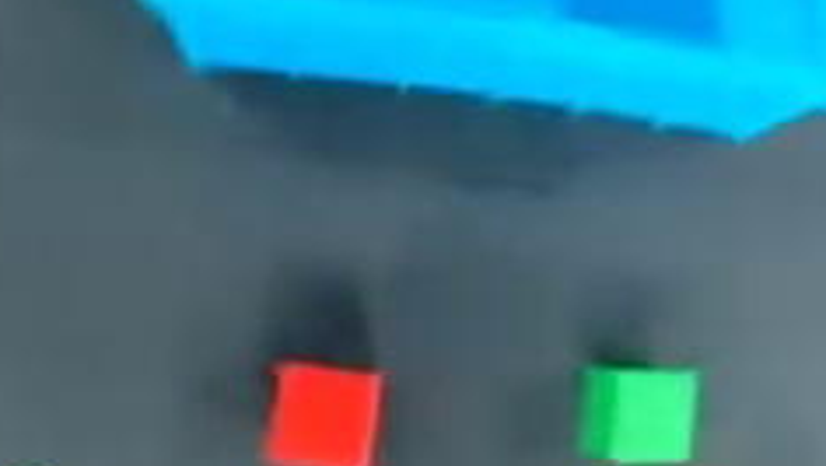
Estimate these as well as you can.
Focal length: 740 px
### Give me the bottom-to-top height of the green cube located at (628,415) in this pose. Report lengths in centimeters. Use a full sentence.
As it sits, the green cube located at (628,415) is 2.8 cm tall.

